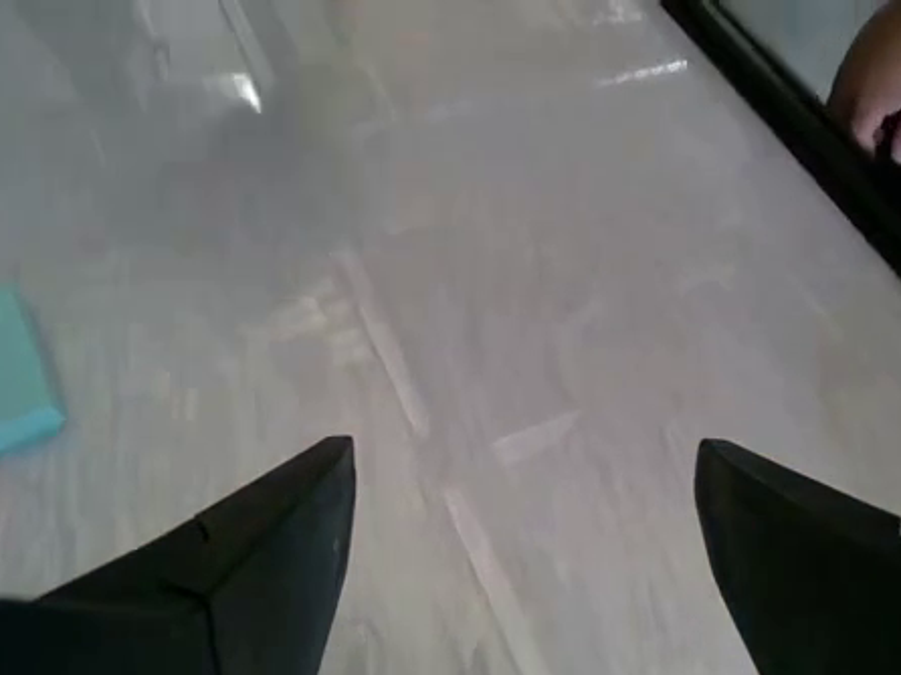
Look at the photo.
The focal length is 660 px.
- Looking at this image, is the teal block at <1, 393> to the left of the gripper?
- Yes
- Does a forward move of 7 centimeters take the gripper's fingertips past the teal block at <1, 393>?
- No
